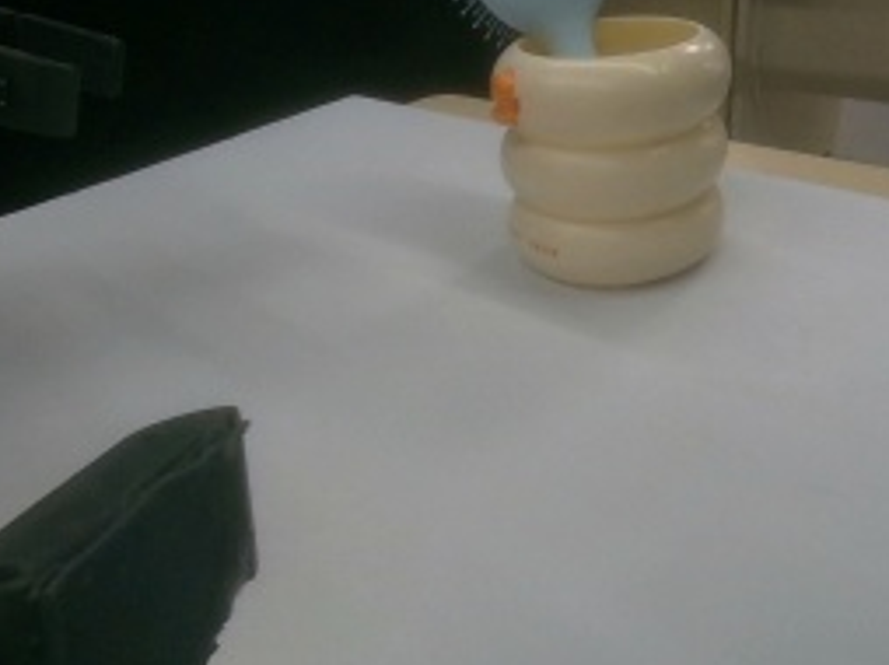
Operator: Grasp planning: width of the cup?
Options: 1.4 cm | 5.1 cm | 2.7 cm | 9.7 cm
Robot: 9.7 cm
